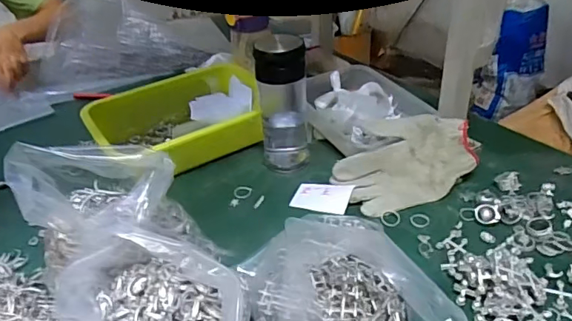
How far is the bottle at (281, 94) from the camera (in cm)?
65.7
